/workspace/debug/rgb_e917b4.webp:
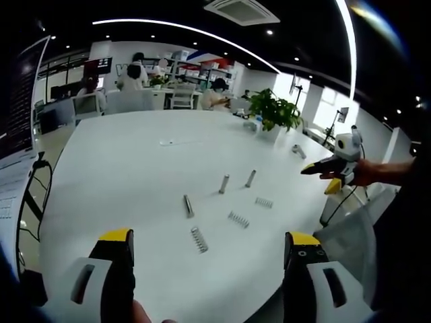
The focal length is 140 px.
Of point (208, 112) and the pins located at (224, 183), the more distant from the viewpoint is point (208, 112).
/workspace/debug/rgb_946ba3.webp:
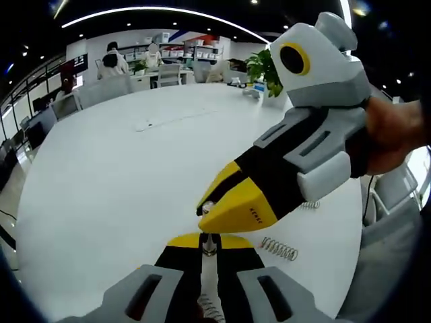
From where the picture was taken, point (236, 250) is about 7.7 centimetres away.
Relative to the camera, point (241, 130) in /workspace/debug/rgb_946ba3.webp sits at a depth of 39.0 centimetres.
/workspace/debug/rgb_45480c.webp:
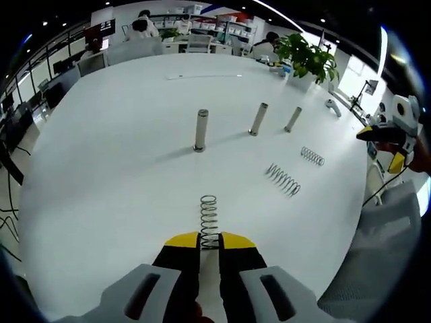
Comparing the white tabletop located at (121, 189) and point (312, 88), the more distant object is point (312, 88).
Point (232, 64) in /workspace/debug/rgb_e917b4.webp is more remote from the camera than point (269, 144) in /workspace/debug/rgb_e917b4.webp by 447.2 centimetres.
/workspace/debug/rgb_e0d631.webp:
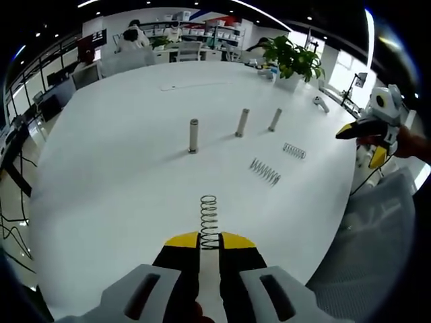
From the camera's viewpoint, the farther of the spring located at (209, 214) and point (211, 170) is point (211, 170).
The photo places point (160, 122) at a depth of 28.1 centimetres.
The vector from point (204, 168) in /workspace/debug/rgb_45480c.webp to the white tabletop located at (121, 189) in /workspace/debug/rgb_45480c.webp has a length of 10.6 centimetres.
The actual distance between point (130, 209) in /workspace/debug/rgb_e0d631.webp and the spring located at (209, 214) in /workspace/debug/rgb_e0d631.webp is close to 10.4 centimetres.
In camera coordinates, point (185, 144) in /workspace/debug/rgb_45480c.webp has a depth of 19.7 centimetres.
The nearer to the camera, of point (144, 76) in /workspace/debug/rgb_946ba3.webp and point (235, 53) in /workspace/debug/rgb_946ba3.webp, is point (144, 76) in /workspace/debug/rgb_946ba3.webp.
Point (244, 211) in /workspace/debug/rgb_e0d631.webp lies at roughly 17.7 centimetres from the camera.
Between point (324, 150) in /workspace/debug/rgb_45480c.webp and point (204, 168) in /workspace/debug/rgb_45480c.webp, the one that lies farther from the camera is point (324, 150) in /workspace/debug/rgb_45480c.webp.
